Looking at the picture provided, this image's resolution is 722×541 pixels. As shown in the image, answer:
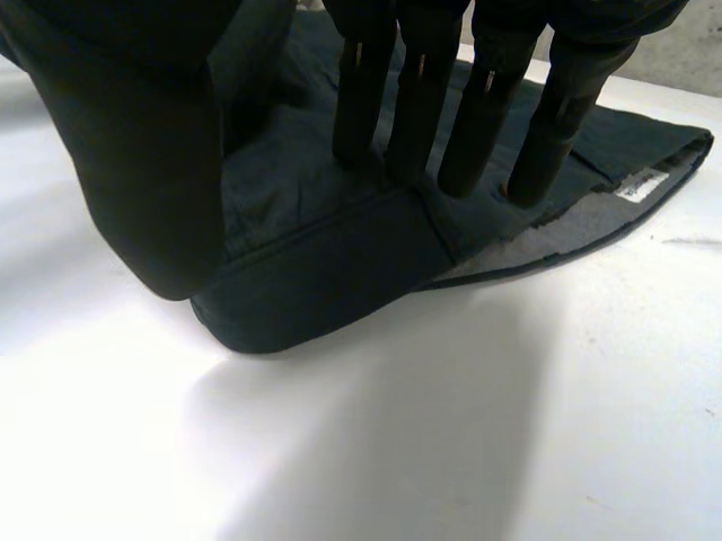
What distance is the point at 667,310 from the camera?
20.0 centimetres

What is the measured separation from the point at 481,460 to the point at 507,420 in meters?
0.02

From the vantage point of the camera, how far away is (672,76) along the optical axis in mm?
618

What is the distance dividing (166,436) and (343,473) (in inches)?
2.54

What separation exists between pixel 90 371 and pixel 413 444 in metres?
0.13

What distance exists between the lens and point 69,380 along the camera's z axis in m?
0.17

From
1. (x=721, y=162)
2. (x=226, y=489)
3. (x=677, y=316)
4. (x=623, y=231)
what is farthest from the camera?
(x=721, y=162)

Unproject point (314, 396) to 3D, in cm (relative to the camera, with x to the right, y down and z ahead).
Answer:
(-1.6, 4.9, 16.8)

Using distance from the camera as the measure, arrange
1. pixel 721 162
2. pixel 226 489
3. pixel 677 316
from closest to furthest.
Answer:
pixel 226 489
pixel 677 316
pixel 721 162

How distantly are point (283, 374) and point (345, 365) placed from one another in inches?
0.97

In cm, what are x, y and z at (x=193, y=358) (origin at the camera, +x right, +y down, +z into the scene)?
(-6.7, 3.8, 18.1)

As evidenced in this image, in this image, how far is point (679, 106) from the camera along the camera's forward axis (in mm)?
523

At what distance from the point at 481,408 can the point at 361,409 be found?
0.04m

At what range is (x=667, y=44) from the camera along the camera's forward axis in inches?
23.85

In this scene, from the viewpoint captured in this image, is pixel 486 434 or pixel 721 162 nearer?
pixel 486 434

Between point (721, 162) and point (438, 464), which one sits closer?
point (438, 464)

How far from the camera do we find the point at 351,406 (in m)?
0.17

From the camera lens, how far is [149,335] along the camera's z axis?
0.620ft

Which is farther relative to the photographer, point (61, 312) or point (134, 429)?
point (61, 312)

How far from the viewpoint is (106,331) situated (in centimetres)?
19.1

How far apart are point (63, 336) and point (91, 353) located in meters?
0.02

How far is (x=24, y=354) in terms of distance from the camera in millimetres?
181

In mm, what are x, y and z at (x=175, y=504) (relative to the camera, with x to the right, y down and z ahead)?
(-58, 75, 139)
